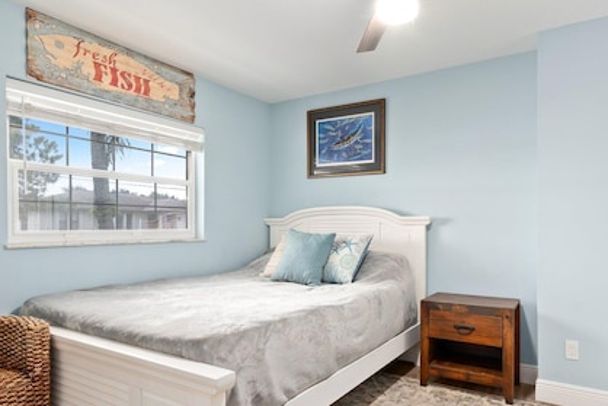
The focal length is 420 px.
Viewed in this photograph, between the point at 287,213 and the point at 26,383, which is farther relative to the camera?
the point at 287,213

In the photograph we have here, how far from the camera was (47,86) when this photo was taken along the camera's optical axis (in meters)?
2.63

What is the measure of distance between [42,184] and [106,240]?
1.58 feet

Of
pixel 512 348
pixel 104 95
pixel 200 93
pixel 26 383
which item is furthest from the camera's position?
pixel 200 93

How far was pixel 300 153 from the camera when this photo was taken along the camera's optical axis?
402 cm

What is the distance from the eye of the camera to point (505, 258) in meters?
2.85

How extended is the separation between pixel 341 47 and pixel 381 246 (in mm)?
1531

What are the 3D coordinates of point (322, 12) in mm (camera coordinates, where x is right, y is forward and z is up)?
(117, 2424, 1060)

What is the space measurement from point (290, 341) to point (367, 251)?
59.3 inches

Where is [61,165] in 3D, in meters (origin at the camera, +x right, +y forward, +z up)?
(-1.47, 2.78, 0.22)

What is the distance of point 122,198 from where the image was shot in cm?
313

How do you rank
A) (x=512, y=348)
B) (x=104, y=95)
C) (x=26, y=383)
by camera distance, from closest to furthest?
(x=26, y=383) → (x=512, y=348) → (x=104, y=95)

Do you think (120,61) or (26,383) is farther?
(120,61)

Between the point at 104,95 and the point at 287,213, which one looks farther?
the point at 287,213

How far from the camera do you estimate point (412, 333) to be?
118 inches

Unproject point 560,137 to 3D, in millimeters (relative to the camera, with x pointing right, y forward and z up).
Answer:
(1575, 2439, 399)

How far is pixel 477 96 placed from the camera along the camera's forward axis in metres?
3.06

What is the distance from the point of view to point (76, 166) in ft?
9.41

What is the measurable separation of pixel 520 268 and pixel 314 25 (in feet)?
6.89

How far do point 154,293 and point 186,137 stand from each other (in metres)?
1.38

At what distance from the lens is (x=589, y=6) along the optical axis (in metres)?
2.22

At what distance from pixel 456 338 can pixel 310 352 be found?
1.19 metres

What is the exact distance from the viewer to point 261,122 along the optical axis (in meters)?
4.14
